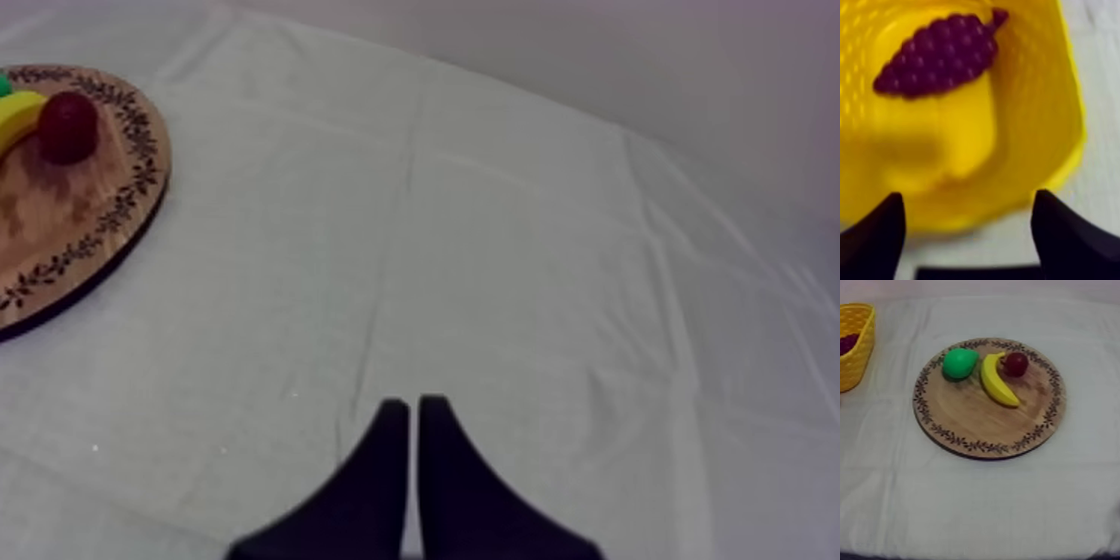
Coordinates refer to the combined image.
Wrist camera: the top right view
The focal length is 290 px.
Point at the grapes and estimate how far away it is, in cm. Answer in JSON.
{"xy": [939, 55], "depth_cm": 22.9}
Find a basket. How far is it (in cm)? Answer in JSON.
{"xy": [1050, 112], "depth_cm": 19.3}
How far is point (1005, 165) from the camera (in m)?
0.25
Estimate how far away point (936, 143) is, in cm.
27.4
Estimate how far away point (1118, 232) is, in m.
0.26
